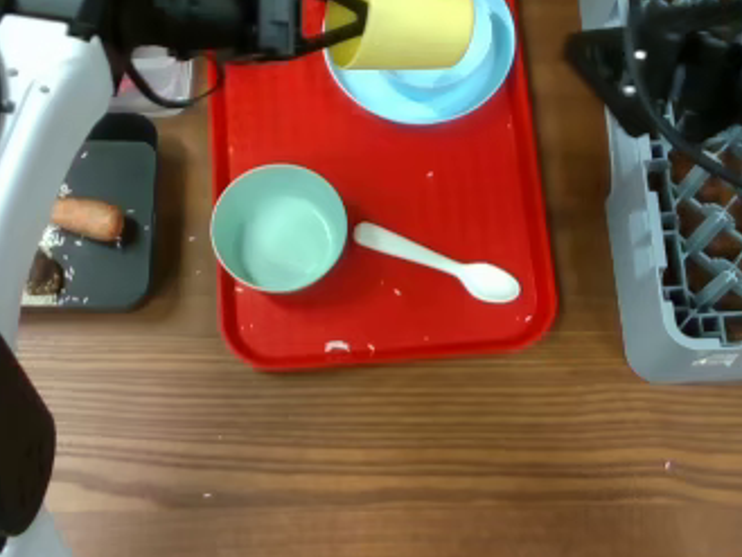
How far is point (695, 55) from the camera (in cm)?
58.0
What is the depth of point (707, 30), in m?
0.573
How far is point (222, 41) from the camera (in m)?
0.658
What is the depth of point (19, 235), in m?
0.486
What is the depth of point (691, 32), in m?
0.576
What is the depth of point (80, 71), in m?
0.522
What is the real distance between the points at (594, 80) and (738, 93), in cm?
8.3
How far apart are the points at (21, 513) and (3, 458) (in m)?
0.046
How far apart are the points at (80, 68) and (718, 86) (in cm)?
35.0
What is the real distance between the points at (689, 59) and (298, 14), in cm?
25.1
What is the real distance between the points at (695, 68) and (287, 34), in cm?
25.4
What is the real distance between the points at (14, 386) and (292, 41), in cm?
31.1
